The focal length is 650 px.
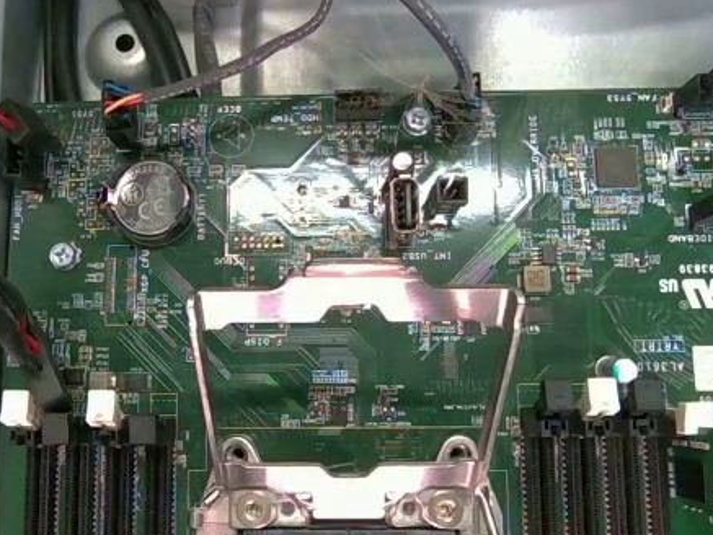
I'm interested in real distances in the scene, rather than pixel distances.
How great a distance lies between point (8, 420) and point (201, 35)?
4.95 inches

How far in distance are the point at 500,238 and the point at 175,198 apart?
0.280 ft

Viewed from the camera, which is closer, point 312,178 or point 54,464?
point 54,464

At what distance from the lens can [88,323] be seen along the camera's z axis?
0.163 meters

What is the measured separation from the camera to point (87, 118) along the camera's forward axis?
175 mm

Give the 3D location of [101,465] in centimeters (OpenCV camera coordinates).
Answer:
(-6.3, 4.9, 15.2)

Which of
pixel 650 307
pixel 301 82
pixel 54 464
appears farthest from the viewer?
pixel 301 82

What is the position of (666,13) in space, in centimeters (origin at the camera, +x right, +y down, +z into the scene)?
(9.1, -7.4, 20.5)

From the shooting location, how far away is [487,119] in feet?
0.593

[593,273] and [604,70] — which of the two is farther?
[604,70]

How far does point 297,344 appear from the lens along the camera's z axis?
6.50 inches

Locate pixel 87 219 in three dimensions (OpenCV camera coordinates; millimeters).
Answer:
(-72, -13, 169)

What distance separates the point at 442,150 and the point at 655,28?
0.080m

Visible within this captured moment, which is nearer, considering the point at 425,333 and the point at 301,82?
the point at 425,333

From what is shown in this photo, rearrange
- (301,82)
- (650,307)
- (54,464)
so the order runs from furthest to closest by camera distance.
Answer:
(301,82) > (650,307) > (54,464)

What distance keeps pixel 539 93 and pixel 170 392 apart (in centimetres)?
12.7

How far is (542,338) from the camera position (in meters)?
0.169

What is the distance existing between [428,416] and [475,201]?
5.8 centimetres

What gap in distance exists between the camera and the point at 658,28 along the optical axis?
0.204 meters

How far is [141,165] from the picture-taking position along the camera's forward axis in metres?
0.167

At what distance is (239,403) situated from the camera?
16.1 cm

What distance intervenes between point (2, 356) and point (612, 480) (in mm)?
157

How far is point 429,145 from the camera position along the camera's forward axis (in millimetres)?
178
